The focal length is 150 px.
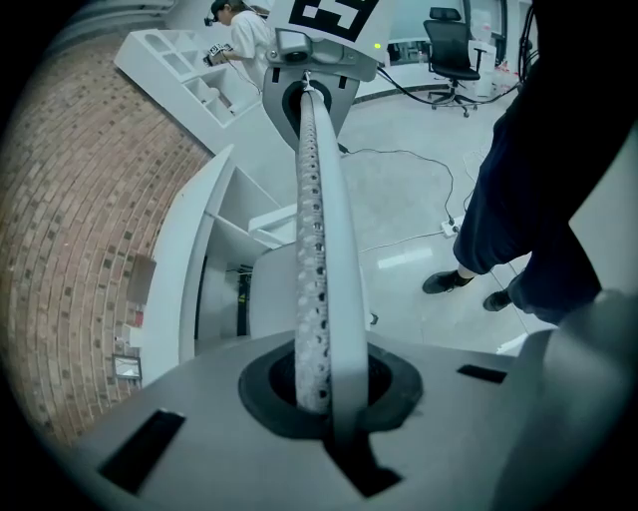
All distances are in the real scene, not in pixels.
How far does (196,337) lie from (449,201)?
1.681 meters

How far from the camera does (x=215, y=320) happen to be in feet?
2.453

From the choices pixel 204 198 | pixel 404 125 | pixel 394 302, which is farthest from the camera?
pixel 404 125

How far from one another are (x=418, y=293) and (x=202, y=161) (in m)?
1.776

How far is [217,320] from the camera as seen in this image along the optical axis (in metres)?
0.761

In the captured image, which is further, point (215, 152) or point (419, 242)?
point (215, 152)

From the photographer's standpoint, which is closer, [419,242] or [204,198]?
[204,198]

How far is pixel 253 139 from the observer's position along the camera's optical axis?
959 mm

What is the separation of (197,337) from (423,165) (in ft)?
5.996

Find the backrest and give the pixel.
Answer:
(446, 45)

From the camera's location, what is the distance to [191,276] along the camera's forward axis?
369mm

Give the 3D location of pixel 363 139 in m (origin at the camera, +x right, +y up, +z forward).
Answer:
(0.403, 1.088, 1.206)

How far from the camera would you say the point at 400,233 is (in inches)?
32.35

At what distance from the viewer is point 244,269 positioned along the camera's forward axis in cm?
102.6

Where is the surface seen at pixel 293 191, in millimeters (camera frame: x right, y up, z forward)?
(-251, 570, 1308)

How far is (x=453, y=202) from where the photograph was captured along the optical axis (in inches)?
29.18

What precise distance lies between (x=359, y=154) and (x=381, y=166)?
26.3 cm

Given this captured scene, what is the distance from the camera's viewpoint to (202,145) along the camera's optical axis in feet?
2.940
